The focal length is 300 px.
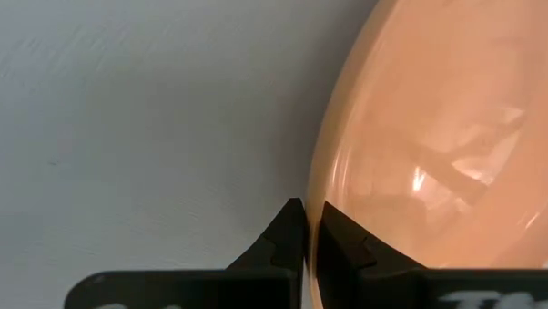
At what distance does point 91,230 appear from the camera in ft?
0.337

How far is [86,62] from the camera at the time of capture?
88 mm

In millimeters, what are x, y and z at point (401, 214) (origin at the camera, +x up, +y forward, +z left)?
(-26, 127, -56)

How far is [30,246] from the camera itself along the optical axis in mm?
96

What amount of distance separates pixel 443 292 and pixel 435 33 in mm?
104

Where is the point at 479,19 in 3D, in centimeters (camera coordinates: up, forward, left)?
(5.3, 11.4, -8.0)

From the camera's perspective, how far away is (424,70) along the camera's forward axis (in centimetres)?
11.2

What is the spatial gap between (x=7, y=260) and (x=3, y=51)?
0.064m

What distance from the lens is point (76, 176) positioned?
96mm

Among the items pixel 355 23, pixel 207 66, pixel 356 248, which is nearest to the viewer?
pixel 356 248

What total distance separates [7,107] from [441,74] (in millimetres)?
145

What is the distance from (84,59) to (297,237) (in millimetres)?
80

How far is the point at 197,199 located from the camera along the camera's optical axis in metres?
0.117

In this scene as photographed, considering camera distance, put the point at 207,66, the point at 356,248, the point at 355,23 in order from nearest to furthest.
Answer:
the point at 356,248, the point at 207,66, the point at 355,23

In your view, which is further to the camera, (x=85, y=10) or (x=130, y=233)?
(x=130, y=233)

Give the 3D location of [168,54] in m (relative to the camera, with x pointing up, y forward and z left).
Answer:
(0.033, 0.097, 0.034)

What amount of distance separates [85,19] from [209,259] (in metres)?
0.098

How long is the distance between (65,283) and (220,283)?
101mm

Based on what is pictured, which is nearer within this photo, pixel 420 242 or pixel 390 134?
pixel 390 134

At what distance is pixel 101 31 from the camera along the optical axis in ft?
0.286

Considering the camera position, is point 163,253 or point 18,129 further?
point 163,253

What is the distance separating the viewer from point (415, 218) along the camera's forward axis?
130mm

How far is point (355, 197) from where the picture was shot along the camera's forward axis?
11.6cm
